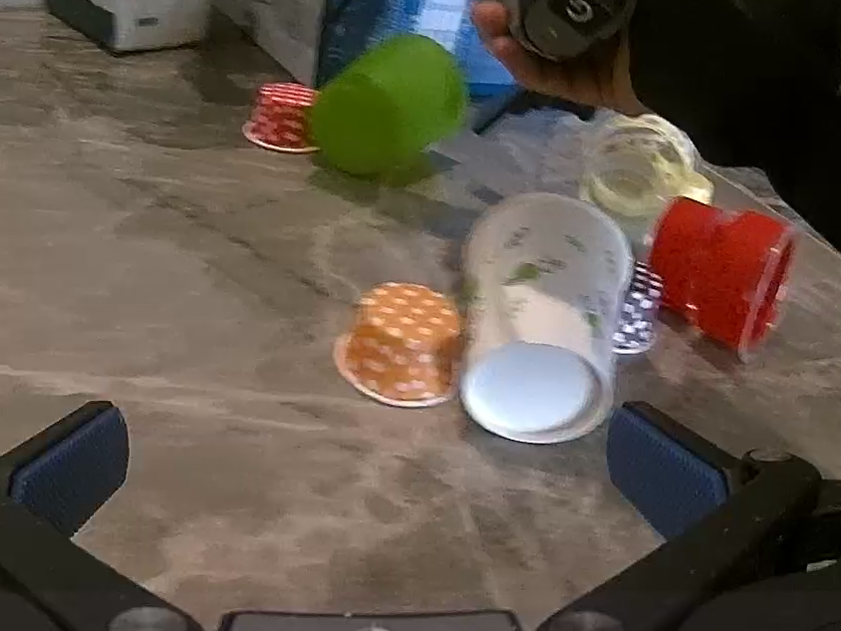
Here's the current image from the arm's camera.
Question: How far from the camera would you say the red cup at pixel (724, 273) is (inches)? If something is missing from the image, reply "n/a".
Answer: 12.8

Question: Locate a white leaf-print paper cup and estimate the distance from the camera (inches). If something is missing from the image, reply "n/a".
Answer: (540, 323), 9.9 inches

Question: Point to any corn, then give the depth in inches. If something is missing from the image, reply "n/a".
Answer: n/a

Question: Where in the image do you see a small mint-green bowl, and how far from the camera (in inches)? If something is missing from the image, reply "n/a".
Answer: n/a

